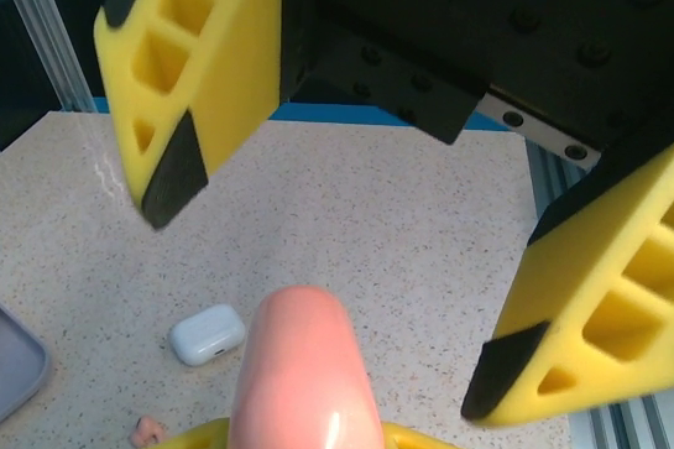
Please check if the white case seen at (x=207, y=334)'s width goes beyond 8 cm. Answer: no
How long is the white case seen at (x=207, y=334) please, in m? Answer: That's around 0.060 m.
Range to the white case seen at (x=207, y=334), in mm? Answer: The white case seen at (x=207, y=334) sits about 393 mm away.
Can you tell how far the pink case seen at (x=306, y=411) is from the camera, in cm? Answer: I'd estimate 5.9 cm.
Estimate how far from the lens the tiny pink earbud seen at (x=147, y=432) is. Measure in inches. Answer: Roughly 13.7 in from the viewpoint.
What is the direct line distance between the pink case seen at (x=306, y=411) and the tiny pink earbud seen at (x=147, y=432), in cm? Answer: Just about 32.3 cm.
